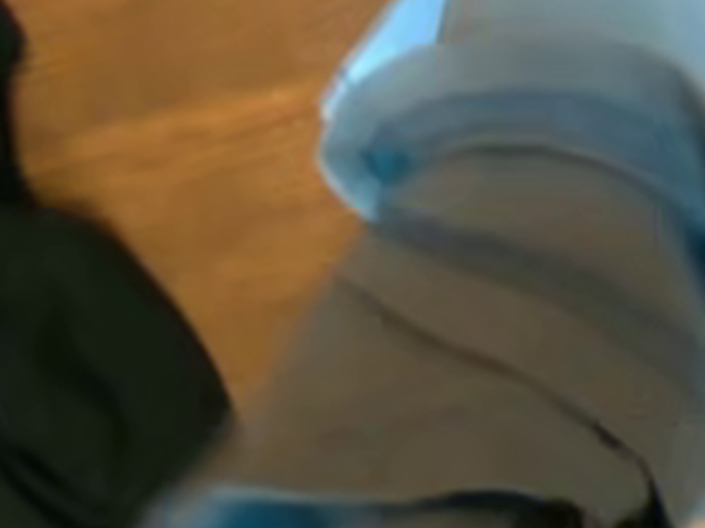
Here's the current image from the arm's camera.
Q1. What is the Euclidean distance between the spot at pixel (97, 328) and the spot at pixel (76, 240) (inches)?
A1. Approximately 1.2 inches.

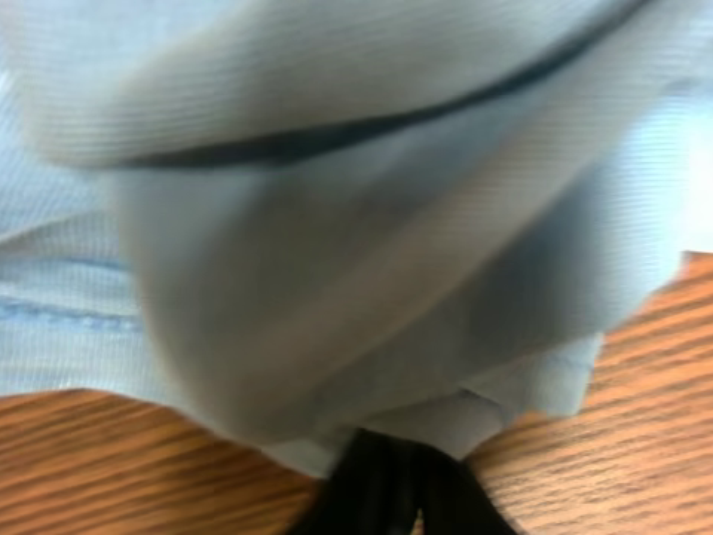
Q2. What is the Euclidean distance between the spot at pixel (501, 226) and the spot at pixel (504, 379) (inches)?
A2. Approximately 1.1 inches.

